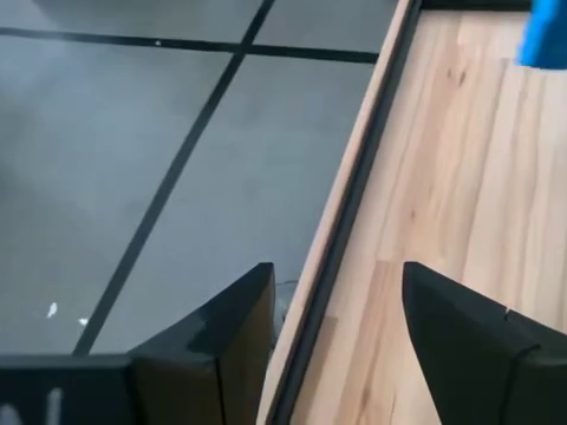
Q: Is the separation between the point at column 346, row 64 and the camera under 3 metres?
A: Yes.
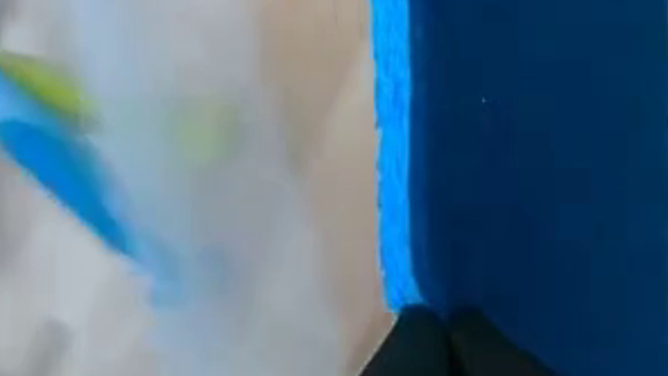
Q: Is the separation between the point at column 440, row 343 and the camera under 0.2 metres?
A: Yes.
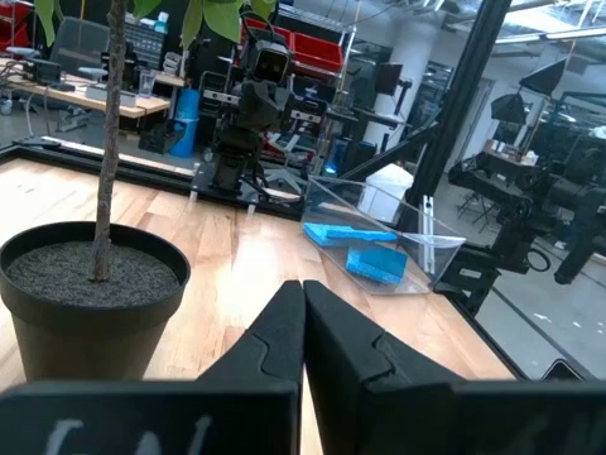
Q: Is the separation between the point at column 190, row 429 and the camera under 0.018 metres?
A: No.
